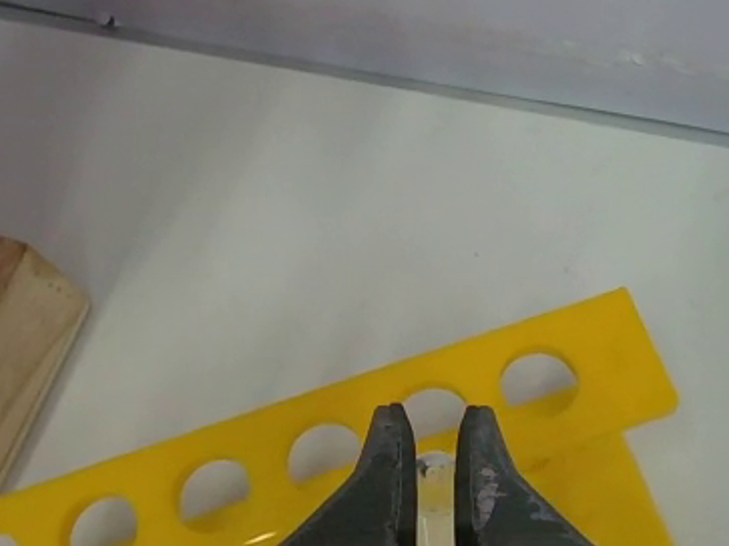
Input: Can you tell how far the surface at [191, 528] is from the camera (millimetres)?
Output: About 212 mm.
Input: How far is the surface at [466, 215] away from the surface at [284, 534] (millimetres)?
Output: About 182 mm.
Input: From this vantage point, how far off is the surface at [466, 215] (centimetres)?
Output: About 34.8 cm.
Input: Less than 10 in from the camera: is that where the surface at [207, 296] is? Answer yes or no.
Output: No.
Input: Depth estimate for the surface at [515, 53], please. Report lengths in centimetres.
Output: About 36.7 cm.
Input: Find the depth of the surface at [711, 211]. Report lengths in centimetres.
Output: About 33.0 cm.
